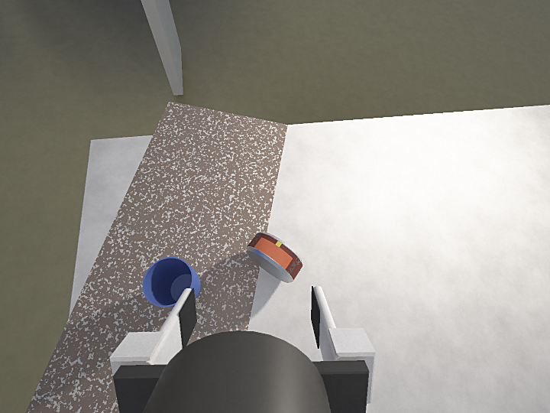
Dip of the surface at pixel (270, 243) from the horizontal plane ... 19°
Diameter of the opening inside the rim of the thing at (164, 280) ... 5.6 cm
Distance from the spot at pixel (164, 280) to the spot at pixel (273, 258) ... 16.3 cm
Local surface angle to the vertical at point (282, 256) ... 76°
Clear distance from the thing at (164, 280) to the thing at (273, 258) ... 7.6 cm
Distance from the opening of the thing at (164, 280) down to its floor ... 8.9 cm
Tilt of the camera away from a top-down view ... 24°
